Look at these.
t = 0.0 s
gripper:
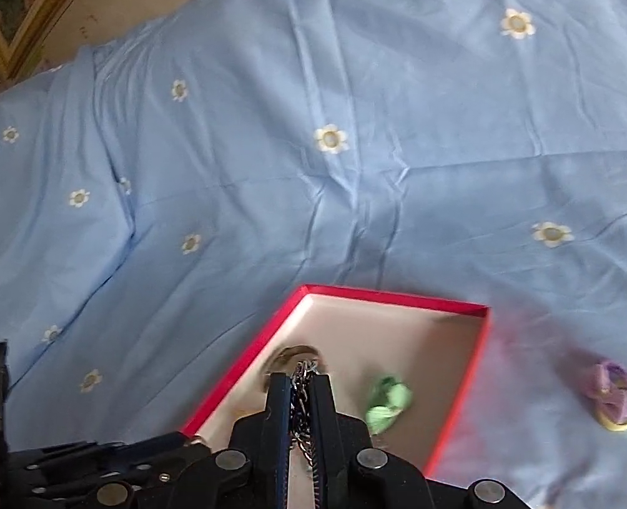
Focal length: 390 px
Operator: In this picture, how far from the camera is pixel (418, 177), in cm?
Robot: 49.7 centimetres
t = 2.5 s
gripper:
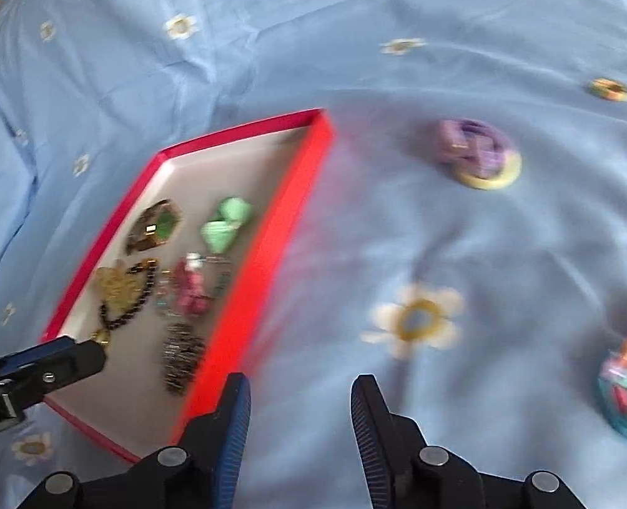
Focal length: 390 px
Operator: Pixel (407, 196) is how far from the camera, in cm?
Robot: 23.4 centimetres
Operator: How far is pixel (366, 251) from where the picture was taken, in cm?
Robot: 22.1 centimetres
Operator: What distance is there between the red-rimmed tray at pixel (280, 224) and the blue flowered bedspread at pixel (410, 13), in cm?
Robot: 31.3 centimetres
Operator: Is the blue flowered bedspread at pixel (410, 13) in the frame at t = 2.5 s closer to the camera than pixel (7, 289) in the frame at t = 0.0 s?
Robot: yes
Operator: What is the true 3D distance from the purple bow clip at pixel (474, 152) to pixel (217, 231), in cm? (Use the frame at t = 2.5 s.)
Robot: 18.0 centimetres
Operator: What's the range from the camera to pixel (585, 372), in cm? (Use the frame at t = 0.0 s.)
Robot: 23.0 centimetres
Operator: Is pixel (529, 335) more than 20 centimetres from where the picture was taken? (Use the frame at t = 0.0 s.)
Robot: yes
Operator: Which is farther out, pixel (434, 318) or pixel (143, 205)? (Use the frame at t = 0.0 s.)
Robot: pixel (143, 205)
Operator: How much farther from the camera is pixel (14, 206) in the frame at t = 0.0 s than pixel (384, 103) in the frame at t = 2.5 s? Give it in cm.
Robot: 39.7 centimetres
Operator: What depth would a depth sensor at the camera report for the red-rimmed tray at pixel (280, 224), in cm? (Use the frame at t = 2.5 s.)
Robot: 24.3 centimetres
